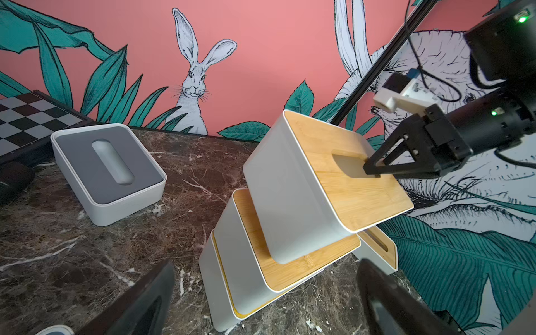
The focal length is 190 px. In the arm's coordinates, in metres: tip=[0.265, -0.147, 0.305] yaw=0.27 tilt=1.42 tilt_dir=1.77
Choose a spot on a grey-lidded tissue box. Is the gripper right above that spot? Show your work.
Grey-lidded tissue box: pixel (116, 178)
Spot straight below the gripper: below the image
Error right in the image ~ -0.181 m
Error up in the image ~ 0.212 m
Image right, in the arm's axes = (cos(yaw), sin(yaw)) = (cos(0.27), sin(0.27)) = (0.964, 0.267)
Image up, in the arm's axes = (-sin(yaw), cos(yaw)) = (-0.267, 0.964)
Move = error right * image right + error up * image up = -0.181 * (0.964, 0.267) + 0.212 * (-0.267, 0.964) = (-0.231, 0.156) m
Goal = tip + move = (0.265, -0.147) + (-0.231, 0.156) = (0.034, 0.009) m
Distance to move = sqrt((-0.231)**2 + 0.156**2) = 0.279 m
Lined up (within 0.02 m)? 0.279 >= 0.02, so no
